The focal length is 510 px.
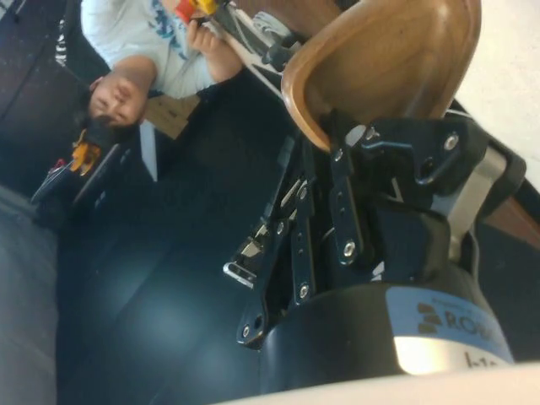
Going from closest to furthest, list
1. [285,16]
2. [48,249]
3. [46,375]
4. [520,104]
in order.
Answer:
[520,104] → [285,16] → [46,375] → [48,249]

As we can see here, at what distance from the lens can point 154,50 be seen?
65.82 inches

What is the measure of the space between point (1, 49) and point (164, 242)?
1.76 metres

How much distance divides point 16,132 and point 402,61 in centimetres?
393.1

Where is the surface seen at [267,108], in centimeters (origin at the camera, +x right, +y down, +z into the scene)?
(-2.1, -56.1, 278.9)

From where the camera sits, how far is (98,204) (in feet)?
12.49

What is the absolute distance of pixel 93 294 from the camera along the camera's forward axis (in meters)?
3.02

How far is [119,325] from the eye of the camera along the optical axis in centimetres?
264.1

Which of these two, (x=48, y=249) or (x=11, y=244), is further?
(x=48, y=249)

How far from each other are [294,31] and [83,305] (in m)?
2.56

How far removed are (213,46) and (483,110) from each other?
1.02m

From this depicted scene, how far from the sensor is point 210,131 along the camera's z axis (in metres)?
3.11

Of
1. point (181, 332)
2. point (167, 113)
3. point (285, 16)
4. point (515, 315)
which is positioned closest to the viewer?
point (285, 16)

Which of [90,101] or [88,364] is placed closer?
[90,101]

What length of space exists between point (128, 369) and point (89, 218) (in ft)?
5.63

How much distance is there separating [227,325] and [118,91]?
1.06 m

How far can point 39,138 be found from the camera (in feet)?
12.18

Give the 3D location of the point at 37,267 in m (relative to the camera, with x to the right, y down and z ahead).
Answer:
(-1.555, 0.375, 3.437)

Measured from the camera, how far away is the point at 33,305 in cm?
301.4

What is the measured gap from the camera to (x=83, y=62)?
1830 mm

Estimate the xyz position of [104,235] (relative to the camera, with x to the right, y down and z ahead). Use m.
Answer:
(-1.112, 0.162, 3.419)

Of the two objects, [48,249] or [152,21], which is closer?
[152,21]

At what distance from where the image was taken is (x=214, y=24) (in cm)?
143.1
